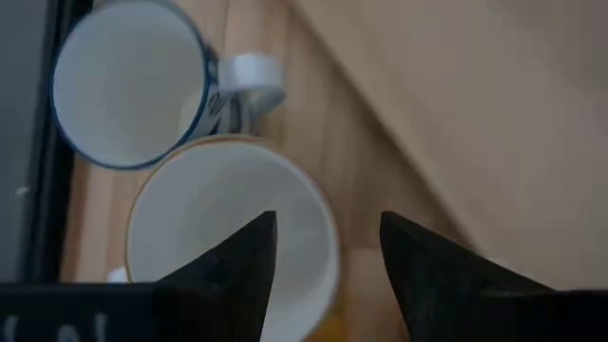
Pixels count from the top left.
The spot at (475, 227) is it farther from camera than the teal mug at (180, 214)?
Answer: yes
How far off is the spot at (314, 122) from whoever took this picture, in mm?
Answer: 228
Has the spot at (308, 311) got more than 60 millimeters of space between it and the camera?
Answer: yes
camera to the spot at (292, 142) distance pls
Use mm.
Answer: 229
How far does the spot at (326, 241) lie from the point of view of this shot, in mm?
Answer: 112
